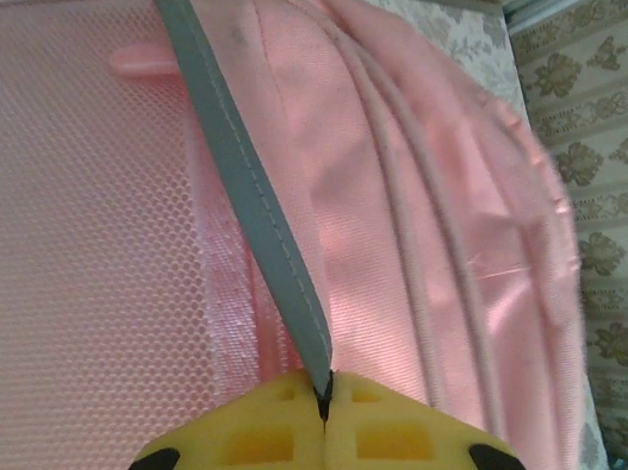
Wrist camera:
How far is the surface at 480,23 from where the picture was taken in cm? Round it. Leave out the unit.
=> 64
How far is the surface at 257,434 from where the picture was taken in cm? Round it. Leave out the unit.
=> 7
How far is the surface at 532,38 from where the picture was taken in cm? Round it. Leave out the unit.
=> 73
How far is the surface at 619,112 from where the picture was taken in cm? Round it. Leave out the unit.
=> 65
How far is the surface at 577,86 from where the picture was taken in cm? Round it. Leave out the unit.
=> 69
